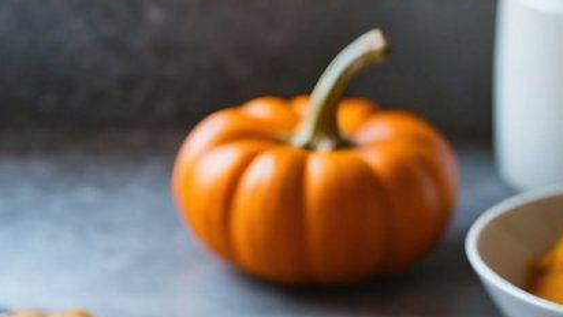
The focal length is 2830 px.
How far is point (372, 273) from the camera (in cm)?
120.3
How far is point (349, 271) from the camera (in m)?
1.189
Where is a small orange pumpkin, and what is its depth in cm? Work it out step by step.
Pixel: (319, 183)
Edge pixels: (172, 190), (454, 174)
Span in the image = sqrt((454 - 172)**2 + (190 - 174)**2) = 282 px
Actual span ~ 11.9 cm
Depth = focal length * actual span / span in the image = 2830 * 11.9 / 282 = 119.4 cm
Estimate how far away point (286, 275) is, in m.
1.190
